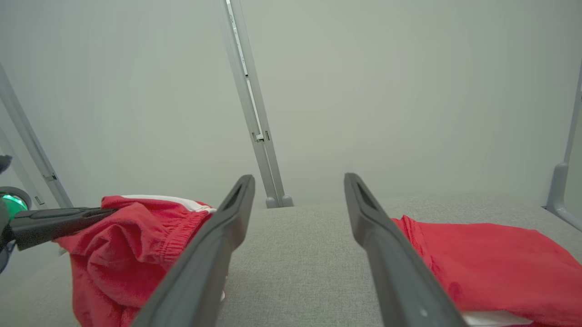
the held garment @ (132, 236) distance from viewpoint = 18cm
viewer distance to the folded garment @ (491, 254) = 26cm
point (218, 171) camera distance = 89cm
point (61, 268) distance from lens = 48cm
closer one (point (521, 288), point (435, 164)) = Point (521, 288)
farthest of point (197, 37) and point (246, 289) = Point (197, 37)
